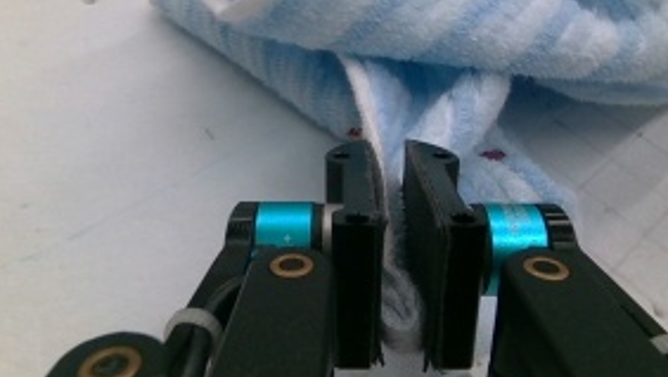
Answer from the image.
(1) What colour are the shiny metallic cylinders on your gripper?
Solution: Bright teal blue
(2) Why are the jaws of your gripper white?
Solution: They aren't white; they're black.
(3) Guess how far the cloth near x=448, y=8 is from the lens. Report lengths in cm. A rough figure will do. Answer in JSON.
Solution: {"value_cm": 14}
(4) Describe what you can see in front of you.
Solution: A black two-fingered gripper with metallic cylinders is positioned around a fold of a soft blue and white striped cloth lying on a white surface.
